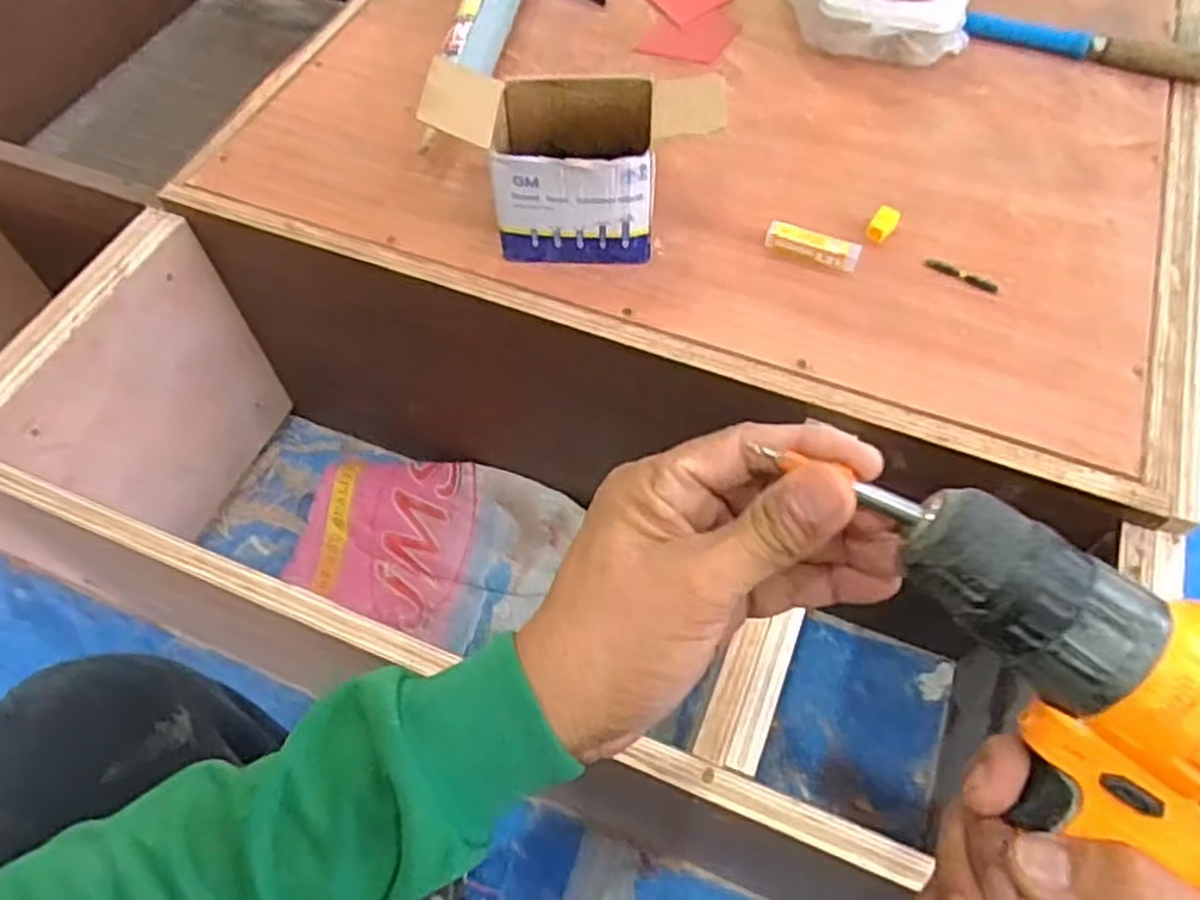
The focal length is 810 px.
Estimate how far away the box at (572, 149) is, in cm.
64.5
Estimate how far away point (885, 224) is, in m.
0.670
